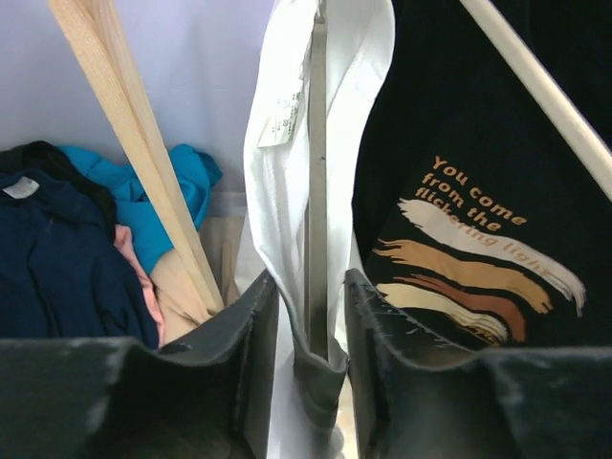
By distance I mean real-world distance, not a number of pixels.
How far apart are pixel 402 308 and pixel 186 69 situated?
409 mm

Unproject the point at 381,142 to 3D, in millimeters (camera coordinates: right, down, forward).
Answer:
(65, -81, 345)

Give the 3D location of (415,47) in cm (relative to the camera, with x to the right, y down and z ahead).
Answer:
(7.5, -13.0, 26.4)

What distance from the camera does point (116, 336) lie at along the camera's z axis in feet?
1.361

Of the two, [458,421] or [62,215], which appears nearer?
[458,421]

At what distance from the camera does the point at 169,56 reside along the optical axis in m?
0.413

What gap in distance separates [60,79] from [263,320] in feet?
1.521

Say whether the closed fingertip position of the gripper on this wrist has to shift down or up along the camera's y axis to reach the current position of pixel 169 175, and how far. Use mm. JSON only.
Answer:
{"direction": "up", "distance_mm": 51}

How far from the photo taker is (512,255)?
0.331 metres

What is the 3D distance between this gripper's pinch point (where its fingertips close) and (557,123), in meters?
0.156

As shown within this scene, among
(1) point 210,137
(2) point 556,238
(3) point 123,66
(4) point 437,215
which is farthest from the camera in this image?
(1) point 210,137

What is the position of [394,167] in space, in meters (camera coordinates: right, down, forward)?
(0.079, -0.059, 0.353)

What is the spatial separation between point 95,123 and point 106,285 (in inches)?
9.01

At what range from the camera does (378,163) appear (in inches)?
14.41

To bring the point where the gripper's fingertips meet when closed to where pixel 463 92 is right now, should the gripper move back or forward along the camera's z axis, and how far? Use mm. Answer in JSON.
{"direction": "forward", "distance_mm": 113}

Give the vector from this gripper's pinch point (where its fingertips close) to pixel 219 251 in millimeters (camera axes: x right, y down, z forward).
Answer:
(-150, 16, 461)

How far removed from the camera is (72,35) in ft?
0.398

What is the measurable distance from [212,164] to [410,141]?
1.128ft

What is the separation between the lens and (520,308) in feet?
1.232

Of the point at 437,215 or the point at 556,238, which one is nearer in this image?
the point at 556,238

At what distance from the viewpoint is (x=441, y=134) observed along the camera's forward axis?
0.294m

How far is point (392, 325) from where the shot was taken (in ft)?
0.294

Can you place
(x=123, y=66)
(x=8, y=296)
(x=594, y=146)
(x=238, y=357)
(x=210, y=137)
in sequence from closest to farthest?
1. (x=238, y=357)
2. (x=123, y=66)
3. (x=594, y=146)
4. (x=8, y=296)
5. (x=210, y=137)

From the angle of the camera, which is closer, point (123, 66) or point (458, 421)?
point (458, 421)

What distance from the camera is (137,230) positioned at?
1.493ft

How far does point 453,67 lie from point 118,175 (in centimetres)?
43.2

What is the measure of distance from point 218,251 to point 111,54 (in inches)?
19.41
